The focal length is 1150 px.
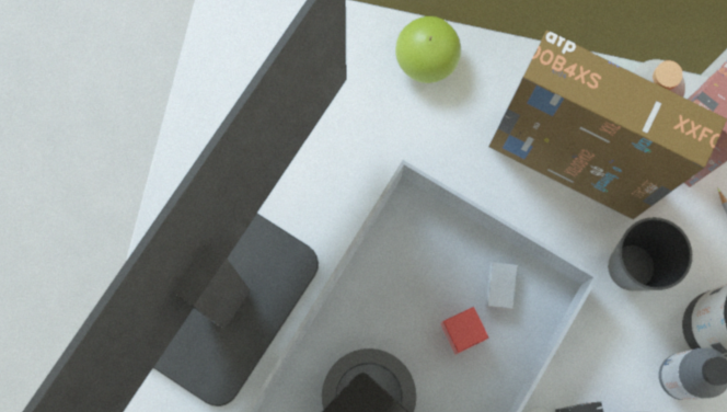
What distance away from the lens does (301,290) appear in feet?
4.482

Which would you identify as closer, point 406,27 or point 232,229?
point 232,229

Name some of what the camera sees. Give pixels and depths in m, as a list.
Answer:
- cube [464,330]: 1.326 m
- monitor [191,260]: 1.097 m
- block [502,286]: 1.352 m

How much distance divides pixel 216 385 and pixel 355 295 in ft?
0.635

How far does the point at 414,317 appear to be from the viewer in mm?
1369

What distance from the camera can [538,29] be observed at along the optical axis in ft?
6.634

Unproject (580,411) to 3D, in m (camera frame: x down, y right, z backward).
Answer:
(0.225, 0.238, -1.261)

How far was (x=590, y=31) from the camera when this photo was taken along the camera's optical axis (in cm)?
197.9

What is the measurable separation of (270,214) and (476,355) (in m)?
0.299

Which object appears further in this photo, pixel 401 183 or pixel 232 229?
pixel 401 183

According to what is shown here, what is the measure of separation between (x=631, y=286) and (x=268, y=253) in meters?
0.424

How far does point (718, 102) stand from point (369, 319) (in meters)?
0.468

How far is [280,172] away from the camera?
4.136 feet

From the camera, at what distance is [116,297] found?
3.018ft

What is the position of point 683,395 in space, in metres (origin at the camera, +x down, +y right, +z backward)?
(0.213, 0.361, -1.301)

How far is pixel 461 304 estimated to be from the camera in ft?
4.502

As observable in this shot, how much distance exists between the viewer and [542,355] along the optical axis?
4.419 ft
